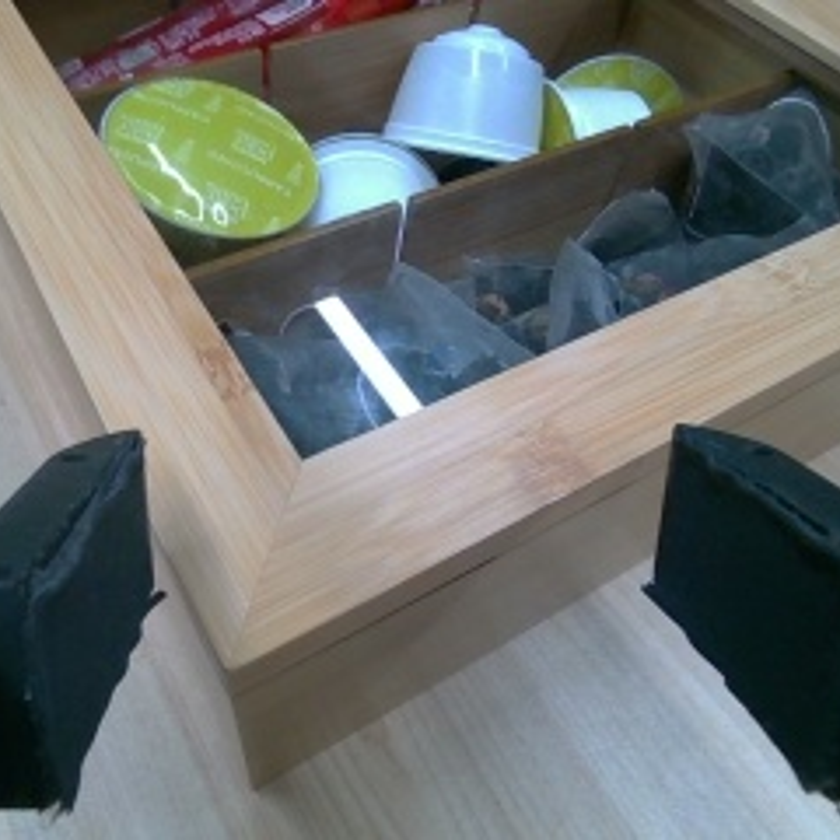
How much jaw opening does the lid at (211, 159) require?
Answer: 53mm
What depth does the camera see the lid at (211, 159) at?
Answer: 180mm
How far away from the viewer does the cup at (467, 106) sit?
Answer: 205mm
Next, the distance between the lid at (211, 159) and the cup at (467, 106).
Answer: 73mm
